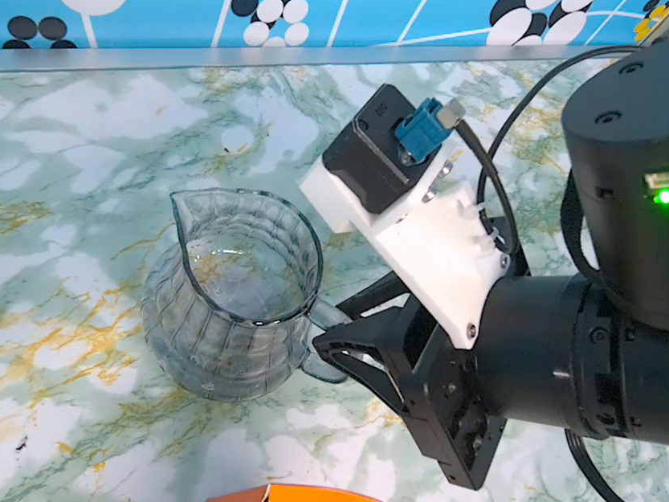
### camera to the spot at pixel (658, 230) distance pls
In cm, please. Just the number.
14.5

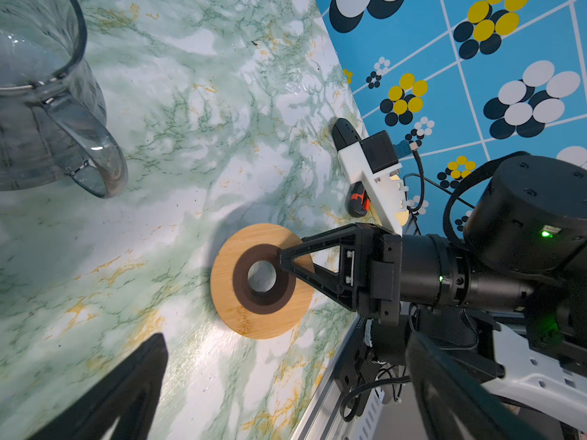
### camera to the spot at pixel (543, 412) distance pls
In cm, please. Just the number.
26.3

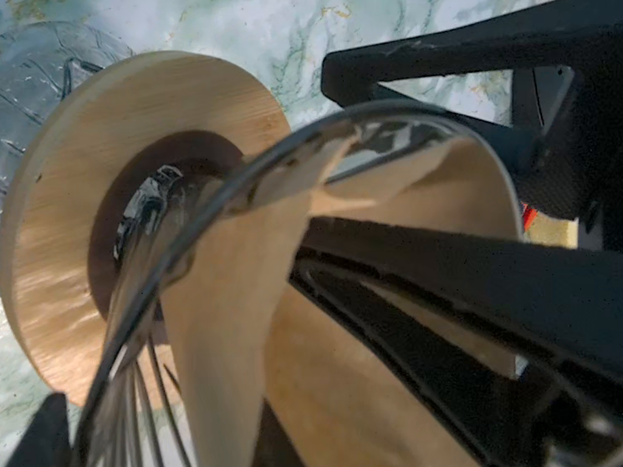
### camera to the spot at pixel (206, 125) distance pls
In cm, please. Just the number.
15.7

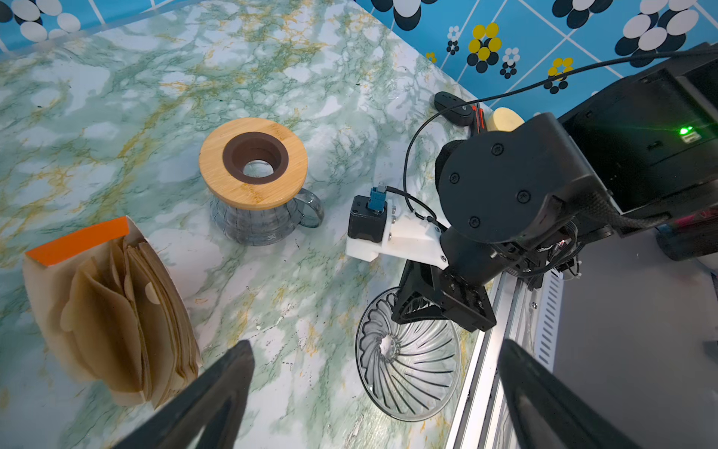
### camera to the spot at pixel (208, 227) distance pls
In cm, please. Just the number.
31.2

